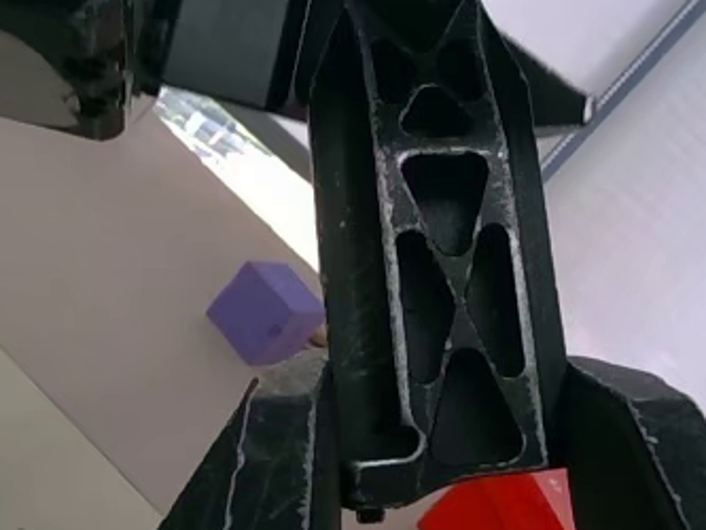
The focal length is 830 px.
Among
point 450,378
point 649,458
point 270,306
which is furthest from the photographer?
point 270,306

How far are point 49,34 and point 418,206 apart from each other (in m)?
0.044

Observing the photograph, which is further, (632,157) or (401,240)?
(632,157)

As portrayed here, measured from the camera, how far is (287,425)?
0.256 ft

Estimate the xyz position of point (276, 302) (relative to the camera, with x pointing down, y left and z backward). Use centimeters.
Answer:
(2.2, 4.6, -50.9)

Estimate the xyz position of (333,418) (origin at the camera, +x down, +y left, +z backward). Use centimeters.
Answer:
(1.6, 0.2, -8.8)

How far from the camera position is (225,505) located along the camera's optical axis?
0.069 meters

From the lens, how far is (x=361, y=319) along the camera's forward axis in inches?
3.73

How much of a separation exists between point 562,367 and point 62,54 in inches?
2.58

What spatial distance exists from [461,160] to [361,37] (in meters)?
0.020

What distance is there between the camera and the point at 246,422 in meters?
0.079

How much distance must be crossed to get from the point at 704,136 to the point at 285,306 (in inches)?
21.10

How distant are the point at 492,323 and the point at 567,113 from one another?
53 mm

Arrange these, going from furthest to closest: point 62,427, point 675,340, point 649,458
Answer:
point 675,340 → point 62,427 → point 649,458

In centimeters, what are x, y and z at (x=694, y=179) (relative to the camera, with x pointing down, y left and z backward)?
(-8.8, -34.8, -83.3)

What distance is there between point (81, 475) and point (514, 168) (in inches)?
11.53

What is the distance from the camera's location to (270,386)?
87 millimetres

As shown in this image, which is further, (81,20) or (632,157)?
(632,157)

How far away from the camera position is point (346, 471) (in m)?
0.089

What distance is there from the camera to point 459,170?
10.1 centimetres

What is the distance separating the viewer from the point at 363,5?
10.5cm

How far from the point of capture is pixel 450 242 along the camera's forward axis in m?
0.098

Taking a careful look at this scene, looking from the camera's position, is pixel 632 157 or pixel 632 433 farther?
pixel 632 157
